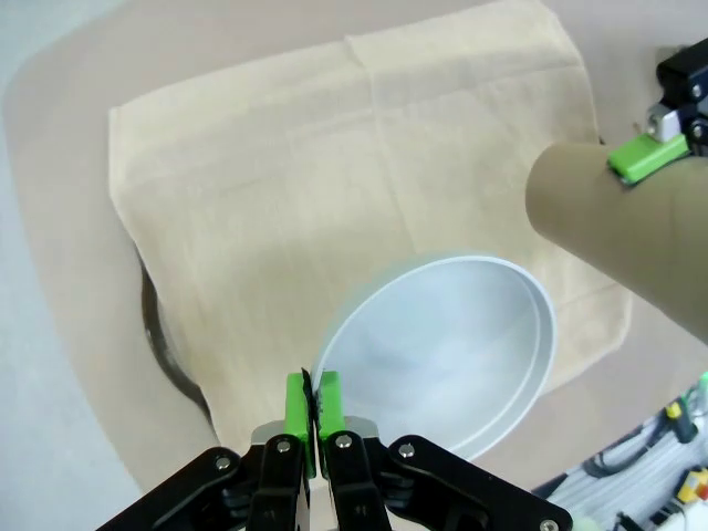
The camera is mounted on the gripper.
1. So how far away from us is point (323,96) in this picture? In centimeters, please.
It's roughly 28.1 cm from the lens.
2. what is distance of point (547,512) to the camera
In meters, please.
Its depth is about 0.074 m.
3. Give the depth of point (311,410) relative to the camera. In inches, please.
About 5.1 in.
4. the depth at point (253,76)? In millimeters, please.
Close to 284 mm.
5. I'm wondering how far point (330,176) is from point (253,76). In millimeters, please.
It comes to 102 mm.
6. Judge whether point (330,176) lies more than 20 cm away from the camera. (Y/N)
Y.
